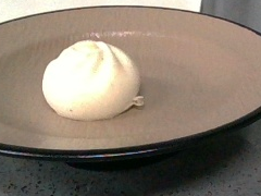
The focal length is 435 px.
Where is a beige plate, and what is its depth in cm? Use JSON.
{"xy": [206, 67], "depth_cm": 30.9}
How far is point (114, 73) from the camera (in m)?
0.241
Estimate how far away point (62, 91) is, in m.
0.238
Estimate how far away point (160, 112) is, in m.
0.261
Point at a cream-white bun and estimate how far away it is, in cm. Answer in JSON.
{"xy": [91, 80], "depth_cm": 23.5}
